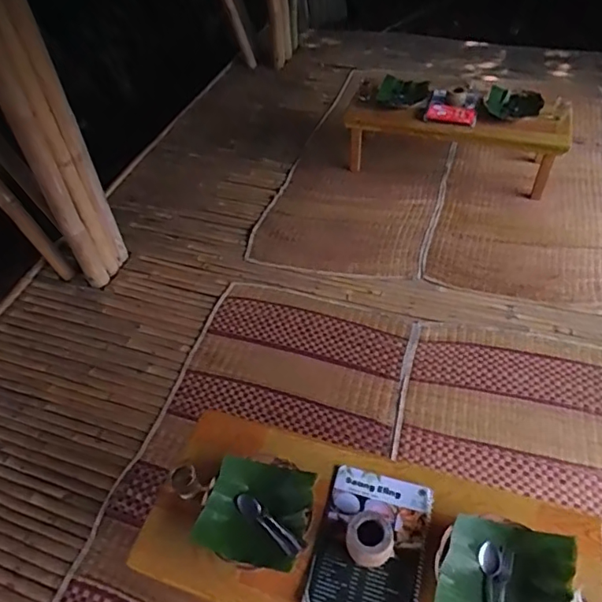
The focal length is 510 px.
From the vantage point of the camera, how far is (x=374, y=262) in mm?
2102

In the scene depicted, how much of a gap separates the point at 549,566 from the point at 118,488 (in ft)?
3.724

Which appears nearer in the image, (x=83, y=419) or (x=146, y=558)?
(x=146, y=558)

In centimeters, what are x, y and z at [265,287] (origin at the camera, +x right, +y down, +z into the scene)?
(-14.1, -5.5, 203.9)

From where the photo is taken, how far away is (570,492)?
4.674ft

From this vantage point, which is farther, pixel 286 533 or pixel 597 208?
pixel 597 208

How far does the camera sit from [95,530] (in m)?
1.418

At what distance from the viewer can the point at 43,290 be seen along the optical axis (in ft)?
6.767

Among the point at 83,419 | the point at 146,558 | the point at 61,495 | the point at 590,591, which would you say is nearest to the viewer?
the point at 590,591

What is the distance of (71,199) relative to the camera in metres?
2.177

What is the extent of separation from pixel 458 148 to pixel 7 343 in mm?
2164

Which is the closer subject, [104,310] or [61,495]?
[61,495]

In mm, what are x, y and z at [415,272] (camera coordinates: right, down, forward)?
(457, -115, 2024)

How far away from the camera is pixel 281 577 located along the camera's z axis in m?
0.996

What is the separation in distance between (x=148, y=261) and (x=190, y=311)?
0.365 metres

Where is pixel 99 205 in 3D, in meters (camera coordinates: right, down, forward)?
(-0.858, -0.408, 2.164)

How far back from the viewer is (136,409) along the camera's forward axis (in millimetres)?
1701

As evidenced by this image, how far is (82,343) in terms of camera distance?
1892mm

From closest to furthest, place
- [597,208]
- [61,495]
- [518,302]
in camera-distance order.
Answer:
[61,495] < [518,302] < [597,208]

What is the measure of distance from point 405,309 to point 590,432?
71.5 centimetres

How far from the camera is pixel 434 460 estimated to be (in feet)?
4.966

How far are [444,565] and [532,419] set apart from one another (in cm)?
75.5

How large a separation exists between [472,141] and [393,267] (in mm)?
718
